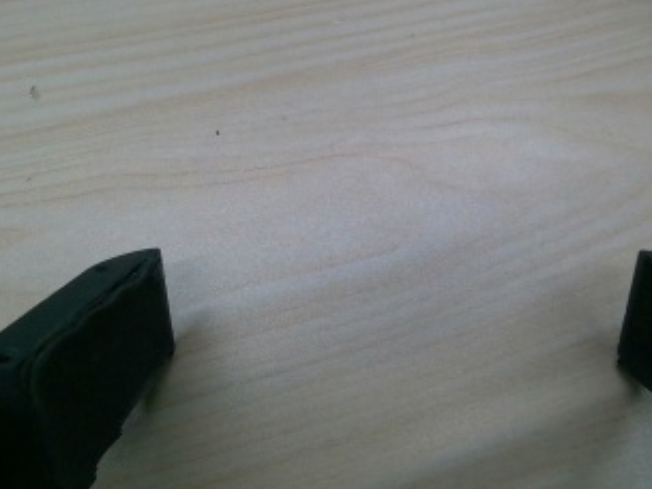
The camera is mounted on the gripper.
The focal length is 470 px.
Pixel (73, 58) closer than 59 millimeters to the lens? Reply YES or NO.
NO.
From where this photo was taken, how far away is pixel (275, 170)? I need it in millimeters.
117
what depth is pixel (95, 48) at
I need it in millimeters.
141
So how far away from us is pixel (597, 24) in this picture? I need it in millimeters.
134
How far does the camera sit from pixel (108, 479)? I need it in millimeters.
88
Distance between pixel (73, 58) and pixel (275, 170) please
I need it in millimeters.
74
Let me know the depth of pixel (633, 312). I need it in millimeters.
76
